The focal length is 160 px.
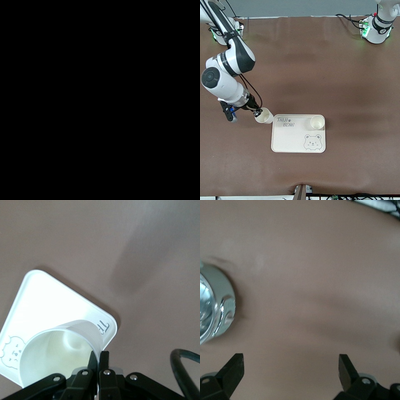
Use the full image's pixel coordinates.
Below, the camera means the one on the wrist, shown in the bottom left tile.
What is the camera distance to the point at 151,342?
0.34m

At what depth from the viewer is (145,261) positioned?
29.4cm

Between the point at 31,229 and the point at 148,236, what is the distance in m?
0.23

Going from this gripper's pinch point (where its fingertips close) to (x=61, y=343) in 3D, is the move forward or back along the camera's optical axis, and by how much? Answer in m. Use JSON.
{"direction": "forward", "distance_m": 0.043}

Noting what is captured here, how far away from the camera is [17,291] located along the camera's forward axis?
36.8cm

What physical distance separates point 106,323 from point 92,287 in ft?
0.27

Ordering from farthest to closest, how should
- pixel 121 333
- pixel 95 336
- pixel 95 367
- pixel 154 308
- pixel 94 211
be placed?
1. pixel 121 333
2. pixel 154 308
3. pixel 94 211
4. pixel 95 336
5. pixel 95 367

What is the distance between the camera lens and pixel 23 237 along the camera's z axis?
1.085 ft

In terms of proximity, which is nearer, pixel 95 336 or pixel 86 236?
pixel 95 336

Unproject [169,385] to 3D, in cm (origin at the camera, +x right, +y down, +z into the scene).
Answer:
(15.9, 19.9, 36.0)

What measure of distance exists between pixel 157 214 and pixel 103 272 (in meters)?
0.14

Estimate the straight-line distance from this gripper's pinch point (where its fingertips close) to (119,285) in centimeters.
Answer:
18.2

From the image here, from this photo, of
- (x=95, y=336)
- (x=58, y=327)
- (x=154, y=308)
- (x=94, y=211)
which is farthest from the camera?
(x=154, y=308)

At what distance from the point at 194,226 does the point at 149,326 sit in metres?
0.20

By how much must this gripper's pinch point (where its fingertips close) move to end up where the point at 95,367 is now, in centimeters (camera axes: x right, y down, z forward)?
(-0.4, -0.6, -3.6)

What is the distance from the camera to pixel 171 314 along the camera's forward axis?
312 millimetres

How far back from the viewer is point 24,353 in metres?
0.14

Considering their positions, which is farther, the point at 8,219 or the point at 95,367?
the point at 8,219

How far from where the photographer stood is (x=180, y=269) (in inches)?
11.26

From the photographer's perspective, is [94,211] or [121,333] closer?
[94,211]

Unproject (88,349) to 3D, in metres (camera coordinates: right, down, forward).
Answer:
(-0.015, 0.068, 0.221)

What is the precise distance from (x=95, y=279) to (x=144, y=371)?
235 mm

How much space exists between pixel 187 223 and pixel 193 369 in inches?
11.69

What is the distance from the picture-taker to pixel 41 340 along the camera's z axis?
0.17m

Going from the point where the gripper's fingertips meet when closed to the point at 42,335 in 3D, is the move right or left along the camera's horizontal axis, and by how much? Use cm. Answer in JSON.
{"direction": "left", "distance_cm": 5.6}

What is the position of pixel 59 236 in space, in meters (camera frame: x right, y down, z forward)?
(-0.078, -0.122, 0.315)

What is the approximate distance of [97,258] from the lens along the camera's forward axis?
1.023 ft
